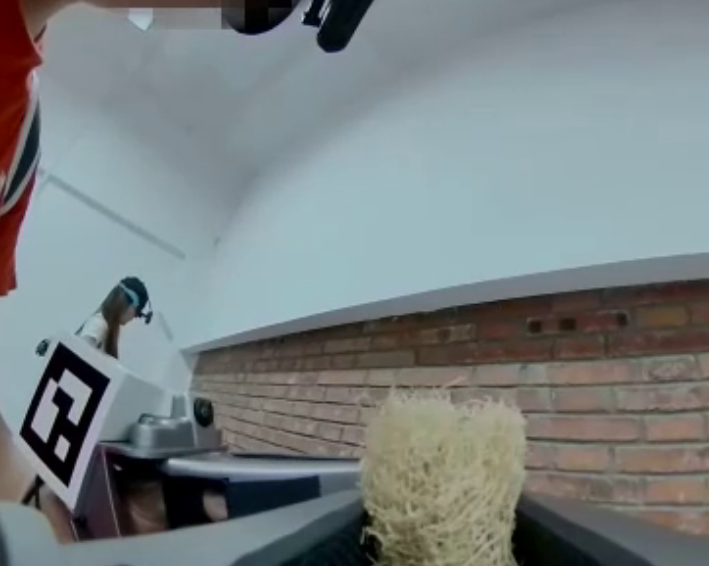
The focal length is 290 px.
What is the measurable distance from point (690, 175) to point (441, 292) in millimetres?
641

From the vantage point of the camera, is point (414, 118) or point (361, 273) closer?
point (361, 273)

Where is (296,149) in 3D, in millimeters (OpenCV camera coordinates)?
(-476, -1039, 2373)

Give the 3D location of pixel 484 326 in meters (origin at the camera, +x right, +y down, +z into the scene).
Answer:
(0.325, 0.103, 0.689)

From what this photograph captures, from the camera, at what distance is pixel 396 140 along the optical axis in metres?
1.276

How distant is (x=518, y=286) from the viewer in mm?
575

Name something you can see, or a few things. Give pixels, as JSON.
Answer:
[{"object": "sponge", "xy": [441, 561]}]

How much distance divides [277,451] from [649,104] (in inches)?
65.61

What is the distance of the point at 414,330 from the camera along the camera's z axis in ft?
2.781

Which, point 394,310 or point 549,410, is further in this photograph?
point 394,310

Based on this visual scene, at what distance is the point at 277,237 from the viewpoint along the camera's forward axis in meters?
1.611

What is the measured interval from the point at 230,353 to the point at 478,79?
1.919 meters

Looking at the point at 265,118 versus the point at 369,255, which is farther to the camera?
the point at 265,118

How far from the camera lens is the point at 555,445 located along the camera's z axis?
16.77 inches

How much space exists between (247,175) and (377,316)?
8.673 feet

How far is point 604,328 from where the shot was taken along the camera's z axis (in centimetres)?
47.3

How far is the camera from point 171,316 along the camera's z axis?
2209mm

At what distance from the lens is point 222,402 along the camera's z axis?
1.554 metres
